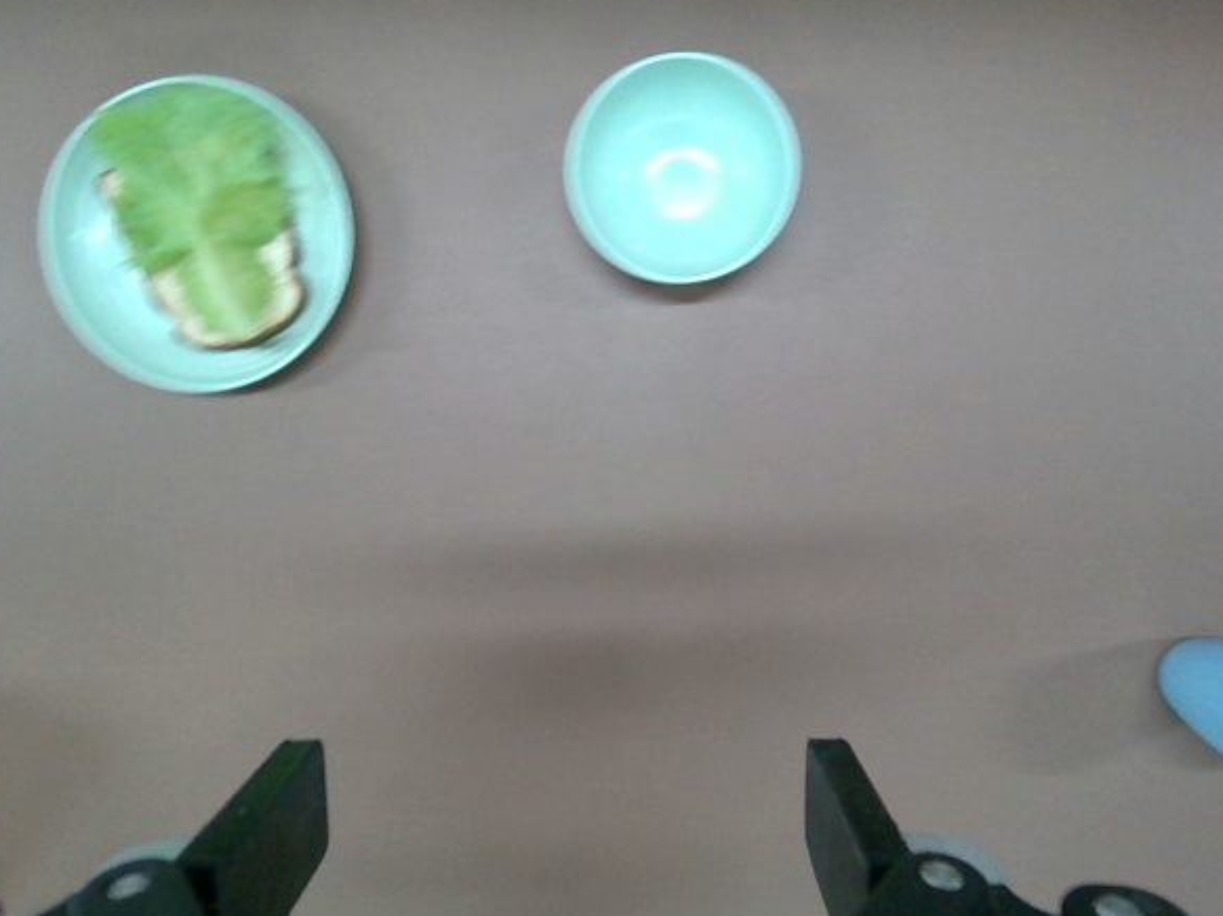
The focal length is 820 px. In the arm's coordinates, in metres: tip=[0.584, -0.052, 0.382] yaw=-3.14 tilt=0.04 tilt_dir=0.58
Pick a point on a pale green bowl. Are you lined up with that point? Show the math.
Pale green bowl: pixel (685, 144)
Spot straight below the gripper: (622, 478)
Offset right in the picture ≈ 0.044 m
Offset up in the picture ≈ 0.217 m
Picture right, in the arm's axes = (cos(yaw), sin(yaw)) = (cos(-3.14), sin(-3.14)) = (-1.000, -0.002)
Picture up, in the arm's axes = (-sin(yaw), cos(yaw)) = (0.002, -1.000)
Move = offset right × picture right + offset up × picture up = 0.044 × (-1.000, -0.002) + 0.217 × (0.002, -1.000) = (-0.044, -0.217) m
Target = tip + move = (0.584, -0.052) + (-0.044, -0.217) = (0.540, -0.269) m
Length of the move = √((-0.044)² + (-0.217)²) = 0.221 m
Lined up (within 0.02 m)? 0.221 ≥ 0.02, so no
